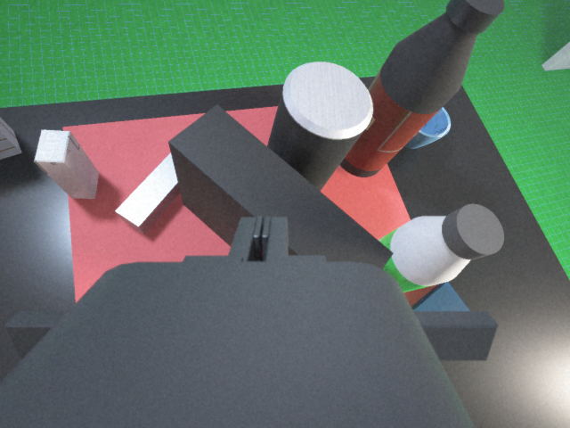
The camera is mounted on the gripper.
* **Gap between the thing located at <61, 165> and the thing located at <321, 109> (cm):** 14.9
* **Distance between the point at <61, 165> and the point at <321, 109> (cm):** 18.8
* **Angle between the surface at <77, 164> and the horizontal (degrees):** 90
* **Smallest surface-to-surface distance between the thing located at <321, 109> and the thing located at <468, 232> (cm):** 6.8
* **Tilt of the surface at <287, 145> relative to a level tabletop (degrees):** 90
